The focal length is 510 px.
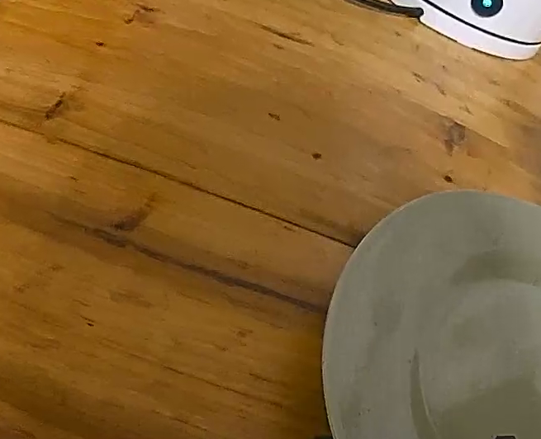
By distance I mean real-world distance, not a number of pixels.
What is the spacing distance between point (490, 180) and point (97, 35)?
0.685ft

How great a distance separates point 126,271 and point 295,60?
5.64 inches

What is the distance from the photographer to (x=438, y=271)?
153 millimetres

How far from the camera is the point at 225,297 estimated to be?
0.536 ft

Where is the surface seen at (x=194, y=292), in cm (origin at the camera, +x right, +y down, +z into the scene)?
(-2.5, 2.3, 16.2)

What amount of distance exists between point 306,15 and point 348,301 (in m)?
0.209

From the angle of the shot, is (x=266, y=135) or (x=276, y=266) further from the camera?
(x=266, y=135)

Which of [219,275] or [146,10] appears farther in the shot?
[146,10]

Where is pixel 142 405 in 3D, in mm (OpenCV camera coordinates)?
(-39, 51, 137)

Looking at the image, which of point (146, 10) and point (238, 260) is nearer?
point (238, 260)

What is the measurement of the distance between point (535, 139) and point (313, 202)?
0.157 meters

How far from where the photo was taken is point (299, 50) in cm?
25.8

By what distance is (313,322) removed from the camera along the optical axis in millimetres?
164

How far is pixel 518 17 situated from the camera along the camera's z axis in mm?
293

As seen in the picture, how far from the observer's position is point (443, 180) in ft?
0.724

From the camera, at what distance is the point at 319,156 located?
0.694 ft

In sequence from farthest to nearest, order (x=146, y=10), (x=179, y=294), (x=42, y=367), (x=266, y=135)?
(x=146, y=10) → (x=266, y=135) → (x=179, y=294) → (x=42, y=367)

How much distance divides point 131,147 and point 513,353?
0.161 m

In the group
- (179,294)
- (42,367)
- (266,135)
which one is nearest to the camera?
(42,367)

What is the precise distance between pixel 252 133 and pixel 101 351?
0.356 ft

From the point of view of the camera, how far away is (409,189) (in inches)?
8.35

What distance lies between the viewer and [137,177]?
0.187m

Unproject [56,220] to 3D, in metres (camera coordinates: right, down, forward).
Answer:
(-0.076, -0.003, 0.169)
